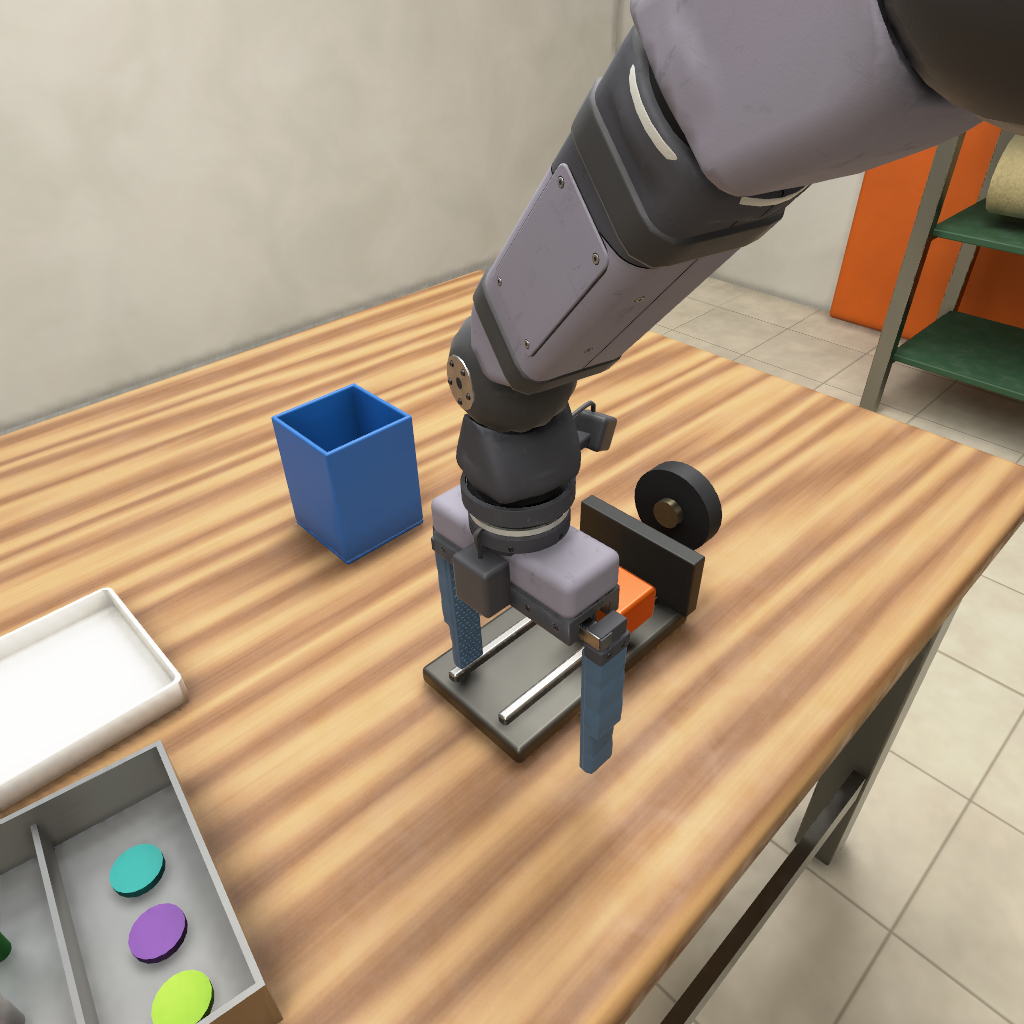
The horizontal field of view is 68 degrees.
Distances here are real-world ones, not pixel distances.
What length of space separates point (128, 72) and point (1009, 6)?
2668 millimetres

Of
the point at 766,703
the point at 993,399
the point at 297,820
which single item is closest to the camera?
the point at 297,820

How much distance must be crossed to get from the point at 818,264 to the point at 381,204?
1850 mm

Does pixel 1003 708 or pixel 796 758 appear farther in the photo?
pixel 1003 708

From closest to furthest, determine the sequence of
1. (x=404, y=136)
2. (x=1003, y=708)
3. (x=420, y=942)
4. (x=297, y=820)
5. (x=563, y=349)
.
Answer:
(x=563, y=349) < (x=420, y=942) < (x=297, y=820) < (x=1003, y=708) < (x=404, y=136)

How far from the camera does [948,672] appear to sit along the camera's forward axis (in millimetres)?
1687

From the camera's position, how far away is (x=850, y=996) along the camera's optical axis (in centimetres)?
117.9

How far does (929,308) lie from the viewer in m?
2.92

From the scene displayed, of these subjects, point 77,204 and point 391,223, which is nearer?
point 77,204

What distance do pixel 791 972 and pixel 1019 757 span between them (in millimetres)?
692

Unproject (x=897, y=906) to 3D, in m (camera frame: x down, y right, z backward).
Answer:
(0.674, 0.659, -1.286)

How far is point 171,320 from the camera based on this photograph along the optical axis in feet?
8.48

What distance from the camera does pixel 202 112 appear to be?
7.779 ft

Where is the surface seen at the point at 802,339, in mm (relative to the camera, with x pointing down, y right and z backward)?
(-703, 1183, -3066)

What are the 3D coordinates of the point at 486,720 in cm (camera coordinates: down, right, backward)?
(16.4, -2.0, -59.3)

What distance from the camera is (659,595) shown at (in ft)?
2.26

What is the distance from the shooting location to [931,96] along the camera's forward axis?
0.17m

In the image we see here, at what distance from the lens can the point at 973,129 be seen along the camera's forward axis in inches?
101.09

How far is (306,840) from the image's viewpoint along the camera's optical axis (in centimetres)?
53.5

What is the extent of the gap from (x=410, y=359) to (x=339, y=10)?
2056 mm

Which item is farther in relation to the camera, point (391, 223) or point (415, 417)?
point (391, 223)

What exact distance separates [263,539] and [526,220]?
0.59m

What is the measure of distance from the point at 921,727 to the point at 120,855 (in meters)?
1.56
